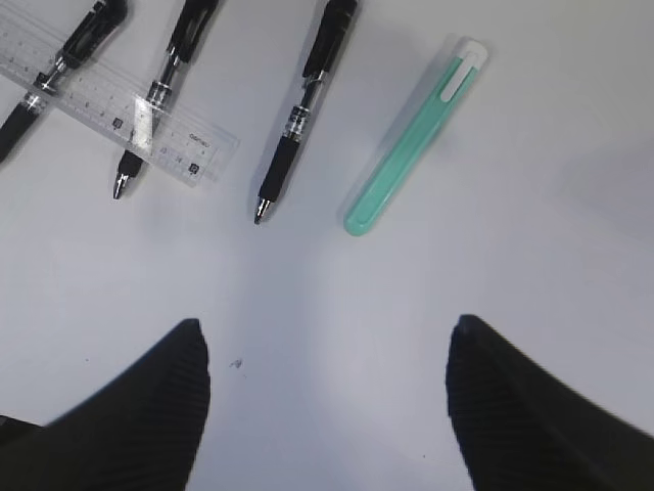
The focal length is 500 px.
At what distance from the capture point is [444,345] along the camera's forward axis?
0.305 m

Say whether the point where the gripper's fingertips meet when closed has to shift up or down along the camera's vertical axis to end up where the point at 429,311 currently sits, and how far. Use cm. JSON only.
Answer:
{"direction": "down", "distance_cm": 2.6}

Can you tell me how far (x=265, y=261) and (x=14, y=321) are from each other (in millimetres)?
161

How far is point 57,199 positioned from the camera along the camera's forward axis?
0.305 m

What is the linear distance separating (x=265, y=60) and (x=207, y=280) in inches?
5.34

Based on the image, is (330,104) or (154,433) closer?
(154,433)

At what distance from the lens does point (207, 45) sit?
0.295 metres

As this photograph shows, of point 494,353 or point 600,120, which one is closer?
point 494,353

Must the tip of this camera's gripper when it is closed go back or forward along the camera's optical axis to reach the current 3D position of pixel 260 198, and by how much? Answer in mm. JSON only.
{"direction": "forward", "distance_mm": 174}

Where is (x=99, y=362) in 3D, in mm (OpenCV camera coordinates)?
(-142, 85, 314)

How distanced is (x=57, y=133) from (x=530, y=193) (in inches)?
11.12

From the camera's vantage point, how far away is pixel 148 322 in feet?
1.018

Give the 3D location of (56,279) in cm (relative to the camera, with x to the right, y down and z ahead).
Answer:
(-16.7, 3.3, 31.0)

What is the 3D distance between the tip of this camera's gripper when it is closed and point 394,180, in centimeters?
18.1

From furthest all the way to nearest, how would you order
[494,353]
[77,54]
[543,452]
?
[77,54], [494,353], [543,452]

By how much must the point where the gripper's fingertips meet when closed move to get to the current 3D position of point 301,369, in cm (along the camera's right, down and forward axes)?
(-1.6, 6.3, 18.9)

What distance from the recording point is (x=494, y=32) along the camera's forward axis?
0.288m

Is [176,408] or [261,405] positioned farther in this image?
[261,405]

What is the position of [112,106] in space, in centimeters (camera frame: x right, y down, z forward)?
(-12.5, -6.9, 29.2)

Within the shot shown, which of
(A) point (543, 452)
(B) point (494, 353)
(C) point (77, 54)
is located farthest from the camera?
(C) point (77, 54)

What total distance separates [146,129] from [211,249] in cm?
7.9

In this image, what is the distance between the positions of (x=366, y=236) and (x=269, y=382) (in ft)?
0.355

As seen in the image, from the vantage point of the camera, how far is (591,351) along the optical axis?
0.988 ft

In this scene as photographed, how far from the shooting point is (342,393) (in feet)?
1.017

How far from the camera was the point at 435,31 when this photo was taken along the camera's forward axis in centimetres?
29.0

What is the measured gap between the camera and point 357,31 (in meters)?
0.291

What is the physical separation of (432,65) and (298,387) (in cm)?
20.8
